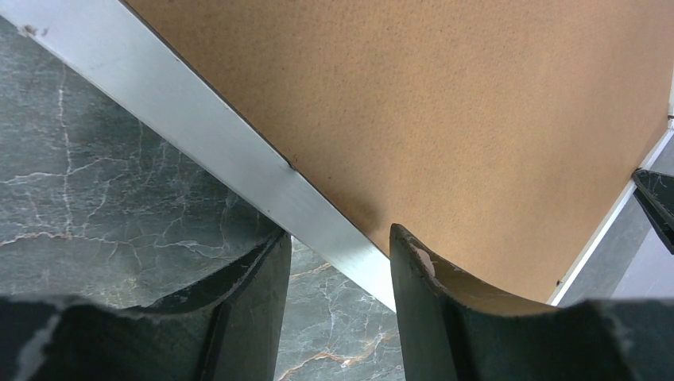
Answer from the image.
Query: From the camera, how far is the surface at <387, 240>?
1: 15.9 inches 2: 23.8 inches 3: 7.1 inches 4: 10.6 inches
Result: 3: 7.1 inches
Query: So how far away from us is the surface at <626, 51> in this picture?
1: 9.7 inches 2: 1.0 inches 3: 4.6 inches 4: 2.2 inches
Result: 1: 9.7 inches
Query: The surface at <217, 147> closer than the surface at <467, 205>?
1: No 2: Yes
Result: 2: Yes
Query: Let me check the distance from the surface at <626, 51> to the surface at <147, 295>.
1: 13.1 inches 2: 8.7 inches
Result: 1: 13.1 inches
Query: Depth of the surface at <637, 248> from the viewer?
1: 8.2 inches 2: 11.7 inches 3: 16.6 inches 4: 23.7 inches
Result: 4: 23.7 inches
